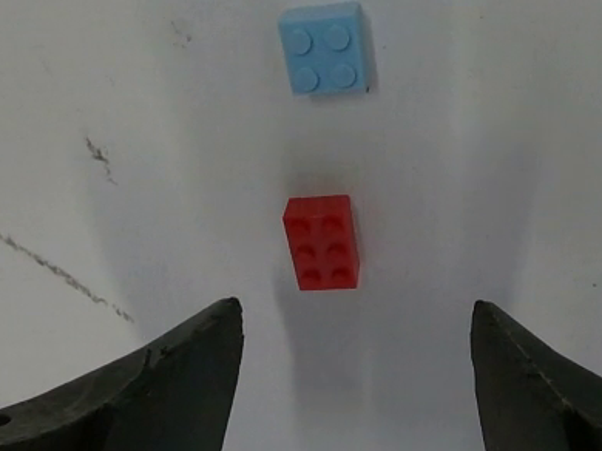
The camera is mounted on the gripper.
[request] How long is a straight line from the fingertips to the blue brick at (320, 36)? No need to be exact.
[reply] 7 cm.
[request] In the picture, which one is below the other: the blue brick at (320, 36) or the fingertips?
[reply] The fingertips.
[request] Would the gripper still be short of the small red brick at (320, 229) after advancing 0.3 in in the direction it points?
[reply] Yes.
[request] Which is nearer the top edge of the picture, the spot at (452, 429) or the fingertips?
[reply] The fingertips.
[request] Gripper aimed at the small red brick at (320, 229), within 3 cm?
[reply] Yes.
